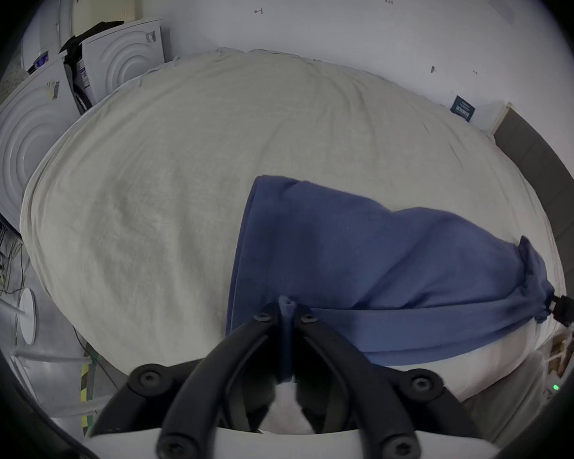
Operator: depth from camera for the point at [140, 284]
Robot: 120 mm
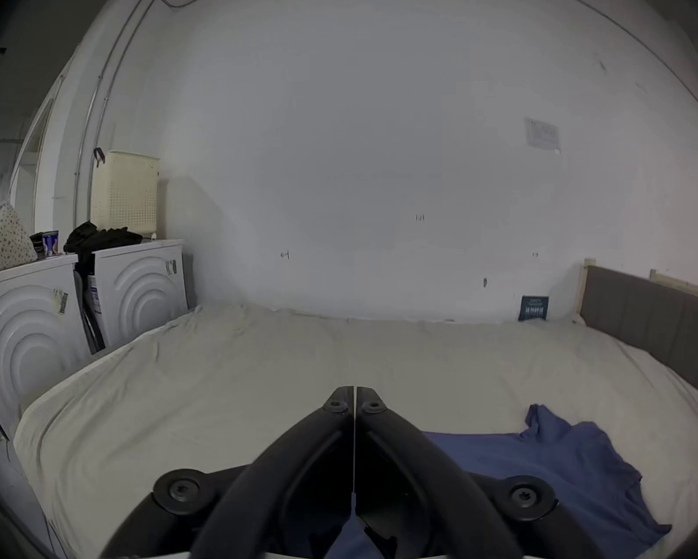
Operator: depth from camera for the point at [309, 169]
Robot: 1101 mm
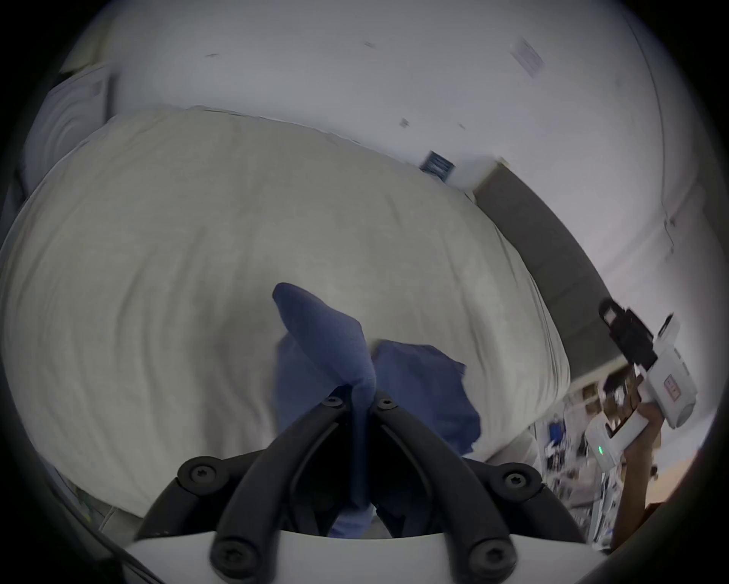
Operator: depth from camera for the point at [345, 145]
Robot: 783 mm
